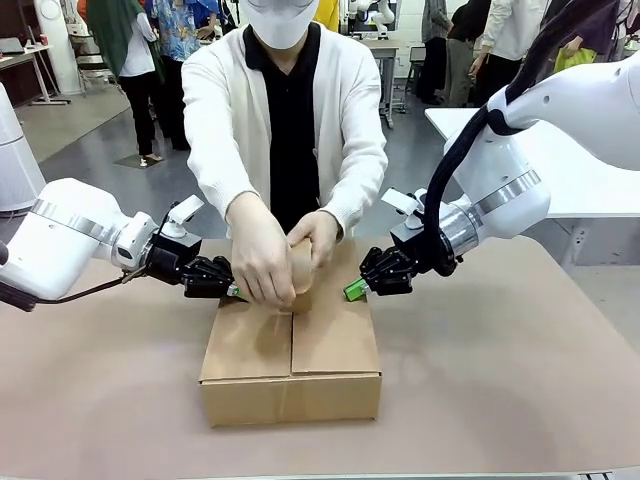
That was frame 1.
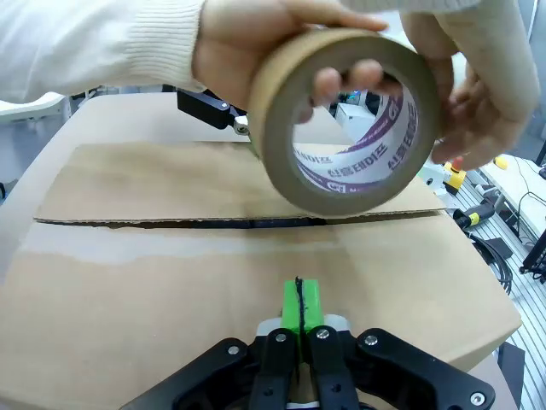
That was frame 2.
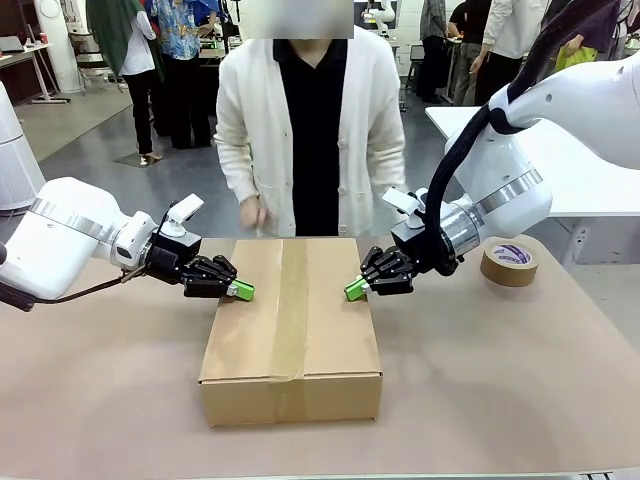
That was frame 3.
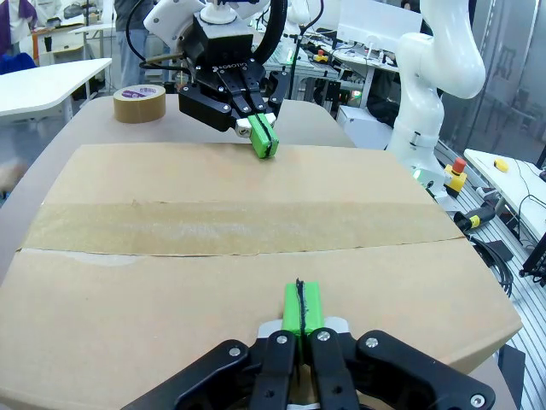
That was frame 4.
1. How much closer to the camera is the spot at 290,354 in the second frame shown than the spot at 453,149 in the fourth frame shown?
3.029 metres
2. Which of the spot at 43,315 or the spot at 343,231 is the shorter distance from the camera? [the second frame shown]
the spot at 43,315
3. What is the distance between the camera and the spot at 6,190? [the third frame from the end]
~1.000 metres
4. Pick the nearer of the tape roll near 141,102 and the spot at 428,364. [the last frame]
the spot at 428,364
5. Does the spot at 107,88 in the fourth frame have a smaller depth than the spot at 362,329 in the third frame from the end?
no
